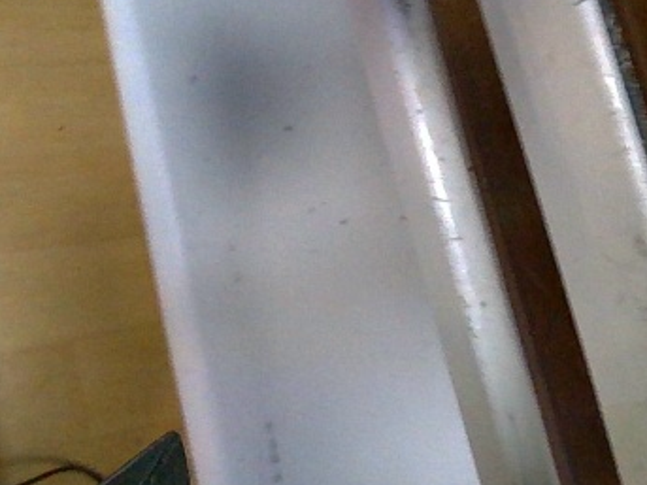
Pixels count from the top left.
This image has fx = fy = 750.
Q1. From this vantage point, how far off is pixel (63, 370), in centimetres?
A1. 97.4 cm, roughly.

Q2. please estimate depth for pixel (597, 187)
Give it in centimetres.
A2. The camera is 12.1 cm from pixel (597, 187).

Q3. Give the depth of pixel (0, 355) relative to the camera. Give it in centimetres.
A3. Roughly 96.1 cm from the viewpoint.

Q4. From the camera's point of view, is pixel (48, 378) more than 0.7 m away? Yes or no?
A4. yes

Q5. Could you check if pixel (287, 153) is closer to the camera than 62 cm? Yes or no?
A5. yes

